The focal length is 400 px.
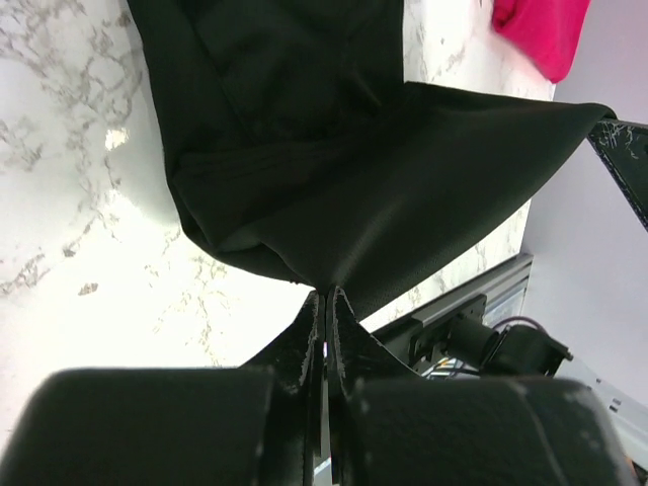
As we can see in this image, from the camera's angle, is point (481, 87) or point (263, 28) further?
point (481, 87)

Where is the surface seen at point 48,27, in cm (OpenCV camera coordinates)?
(-13.3, -10.3, 18.6)

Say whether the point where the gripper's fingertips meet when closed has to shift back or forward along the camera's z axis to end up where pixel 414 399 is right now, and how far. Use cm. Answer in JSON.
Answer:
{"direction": "back", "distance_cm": 11.7}

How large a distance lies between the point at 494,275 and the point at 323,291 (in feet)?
1.970

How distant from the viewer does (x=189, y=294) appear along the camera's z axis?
11.00 inches

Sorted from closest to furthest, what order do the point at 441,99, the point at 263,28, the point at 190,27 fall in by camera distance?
the point at 190,27
the point at 263,28
the point at 441,99

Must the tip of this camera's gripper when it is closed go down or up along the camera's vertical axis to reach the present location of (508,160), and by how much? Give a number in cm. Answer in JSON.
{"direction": "up", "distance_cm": 6.7}

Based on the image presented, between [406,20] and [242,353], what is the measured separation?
1.063 ft

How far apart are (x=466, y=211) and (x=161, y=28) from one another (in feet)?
0.620

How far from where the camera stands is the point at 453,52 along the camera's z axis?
0.413 meters

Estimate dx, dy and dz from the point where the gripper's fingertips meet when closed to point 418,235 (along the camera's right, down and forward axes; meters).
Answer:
(0.045, -0.023, 0.043)

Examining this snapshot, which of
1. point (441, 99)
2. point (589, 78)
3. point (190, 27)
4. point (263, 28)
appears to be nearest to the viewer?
point (190, 27)

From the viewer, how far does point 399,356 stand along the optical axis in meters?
0.516

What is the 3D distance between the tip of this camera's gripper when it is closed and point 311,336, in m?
0.055

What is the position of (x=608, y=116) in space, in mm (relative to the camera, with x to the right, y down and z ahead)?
(178, -82, 251)

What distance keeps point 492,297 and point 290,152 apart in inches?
21.15

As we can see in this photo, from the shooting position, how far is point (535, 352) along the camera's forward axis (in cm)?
49.0

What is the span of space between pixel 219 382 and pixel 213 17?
0.245m

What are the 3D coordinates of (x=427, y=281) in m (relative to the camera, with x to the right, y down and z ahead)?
(0.128, 0.049, 0.519)

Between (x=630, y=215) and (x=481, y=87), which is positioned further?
(x=630, y=215)

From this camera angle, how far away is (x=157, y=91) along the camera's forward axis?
0.720 ft

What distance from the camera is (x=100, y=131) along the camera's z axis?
0.213 m

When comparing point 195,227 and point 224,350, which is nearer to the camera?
point 195,227

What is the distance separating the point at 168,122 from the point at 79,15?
0.062 metres

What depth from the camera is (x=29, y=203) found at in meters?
0.200

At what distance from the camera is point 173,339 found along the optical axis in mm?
281

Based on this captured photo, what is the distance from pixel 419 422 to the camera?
1.21 inches
